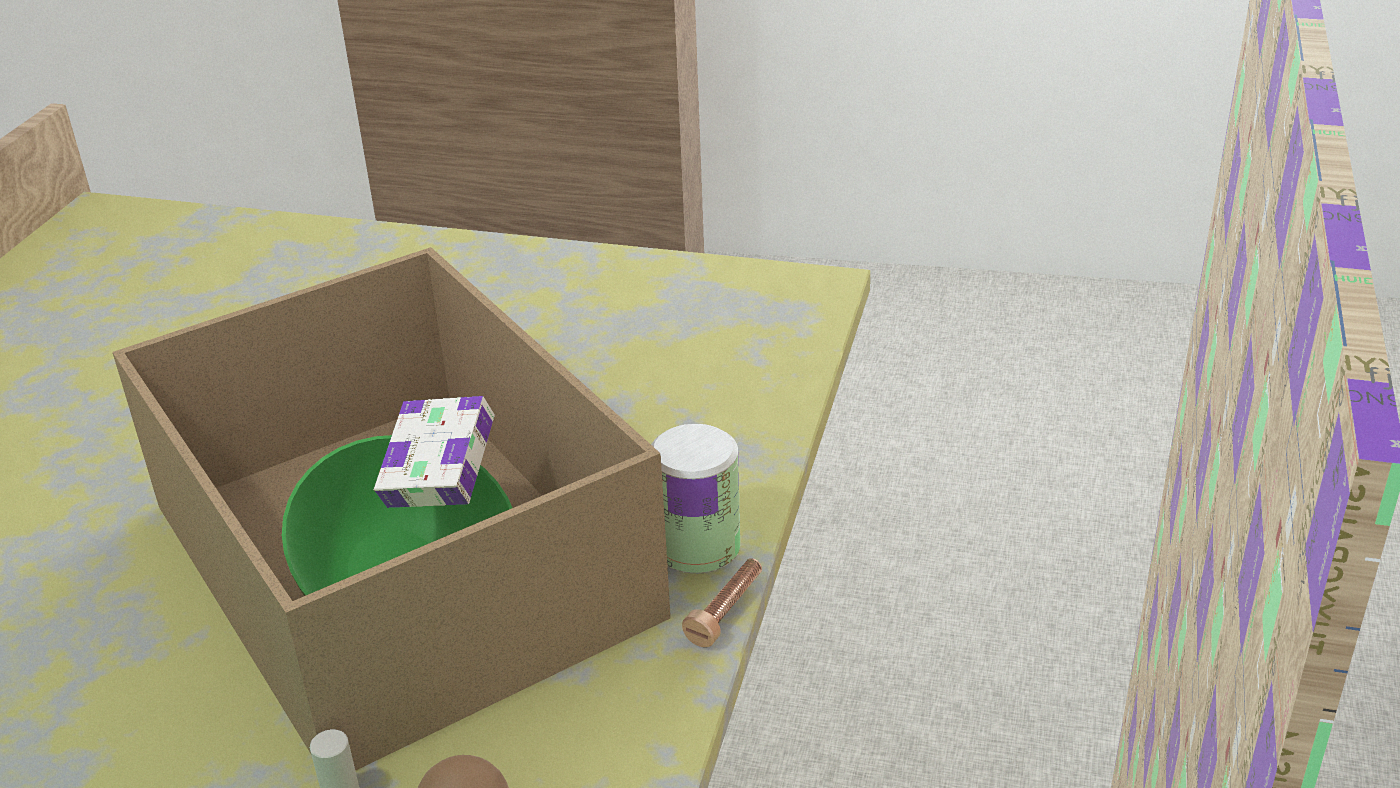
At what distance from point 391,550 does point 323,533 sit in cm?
5.9

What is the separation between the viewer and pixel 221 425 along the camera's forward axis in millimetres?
1395

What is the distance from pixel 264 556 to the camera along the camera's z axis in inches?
52.76

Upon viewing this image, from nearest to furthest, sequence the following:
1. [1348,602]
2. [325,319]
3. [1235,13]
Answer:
[1348,602] < [325,319] < [1235,13]

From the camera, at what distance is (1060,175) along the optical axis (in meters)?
3.386

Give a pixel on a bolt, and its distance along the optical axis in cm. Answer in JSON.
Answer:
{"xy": [708, 619], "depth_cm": 121.9}

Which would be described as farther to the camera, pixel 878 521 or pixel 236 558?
pixel 878 521

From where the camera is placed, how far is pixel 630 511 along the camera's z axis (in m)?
1.177

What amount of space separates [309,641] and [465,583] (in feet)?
0.390

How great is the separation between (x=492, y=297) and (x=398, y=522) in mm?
440

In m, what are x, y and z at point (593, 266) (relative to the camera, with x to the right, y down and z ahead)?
(-0.121, -0.145, 1.743)

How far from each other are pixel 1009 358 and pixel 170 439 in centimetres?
231.2

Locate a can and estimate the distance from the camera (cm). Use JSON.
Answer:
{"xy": [700, 497], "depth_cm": 125.5}

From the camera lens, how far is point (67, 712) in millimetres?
1198

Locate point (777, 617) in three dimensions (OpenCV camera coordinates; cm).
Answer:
(13.2, 38.2, 262.2)

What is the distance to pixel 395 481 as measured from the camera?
1.230m

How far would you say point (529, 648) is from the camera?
118.4 centimetres

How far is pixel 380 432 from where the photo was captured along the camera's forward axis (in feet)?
4.877
